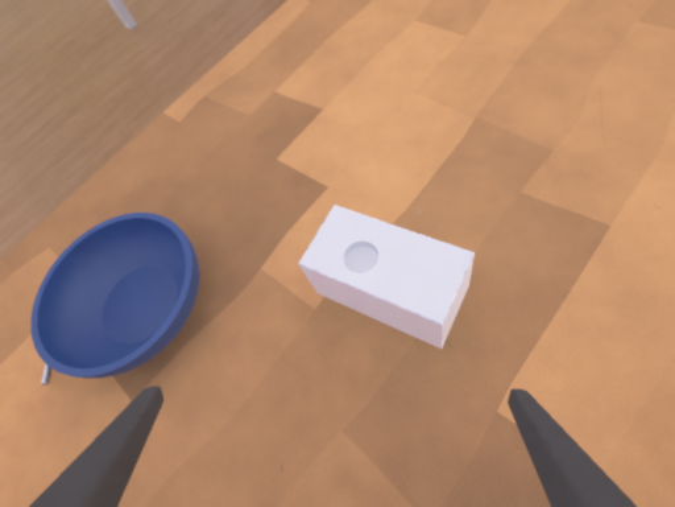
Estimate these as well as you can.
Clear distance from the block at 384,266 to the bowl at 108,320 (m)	0.058m
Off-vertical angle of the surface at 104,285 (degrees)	63 deg
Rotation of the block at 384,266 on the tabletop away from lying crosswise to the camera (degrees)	29 deg
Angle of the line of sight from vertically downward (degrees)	30 deg
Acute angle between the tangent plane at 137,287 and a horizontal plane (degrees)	0 deg
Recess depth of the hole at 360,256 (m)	0.005m
